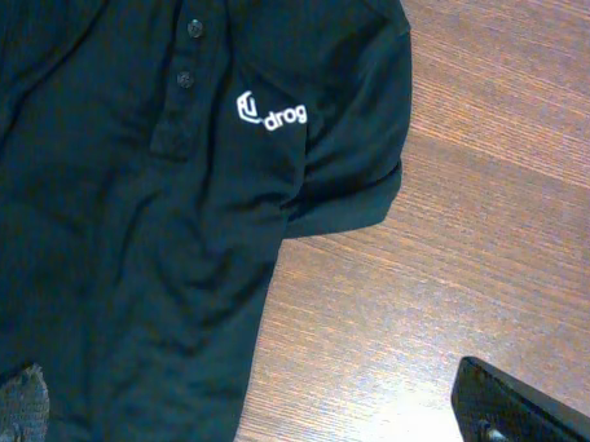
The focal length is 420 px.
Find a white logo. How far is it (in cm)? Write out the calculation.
Pixel: (294, 115)
Opposite edges: (237, 105), (305, 122)
Span in pixels = sqrt((305 - 237)^2 + (122 - 105)^2) = 70 px
Physical span: about 4.8 cm
Distance from the camera = focal length * physical span / span in pixels = 420 * 4.8 / 70 = 28.8 cm
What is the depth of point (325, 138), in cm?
28.5
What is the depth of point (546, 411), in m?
0.068
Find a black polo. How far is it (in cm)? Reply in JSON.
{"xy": [162, 133], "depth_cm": 28.2}
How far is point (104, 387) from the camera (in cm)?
29.9
